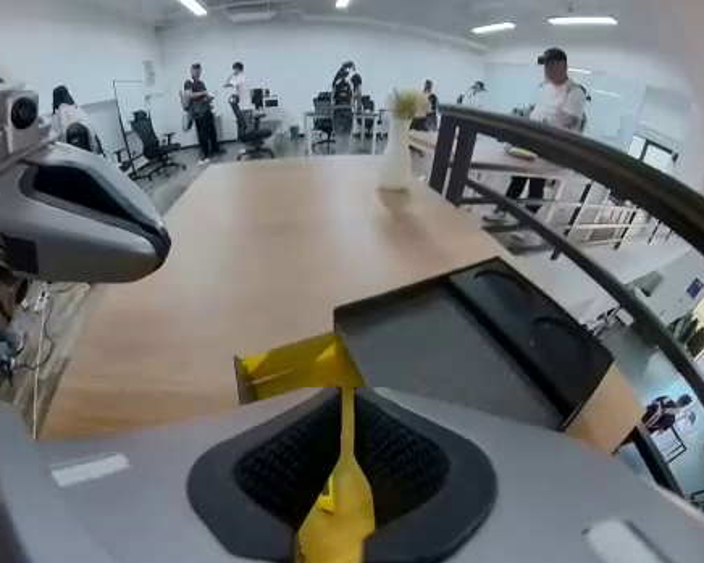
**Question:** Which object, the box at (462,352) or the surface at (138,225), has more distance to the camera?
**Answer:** The box at (462,352)

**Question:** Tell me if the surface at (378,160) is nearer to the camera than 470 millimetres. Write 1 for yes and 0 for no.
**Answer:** 0

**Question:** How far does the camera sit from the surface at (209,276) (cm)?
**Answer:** About 38.9 centimetres

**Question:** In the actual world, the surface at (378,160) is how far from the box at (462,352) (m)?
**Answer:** About 0.990 metres

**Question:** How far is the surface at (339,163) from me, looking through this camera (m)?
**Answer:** About 0.943 metres

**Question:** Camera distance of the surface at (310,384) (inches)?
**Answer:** About 10.4 inches

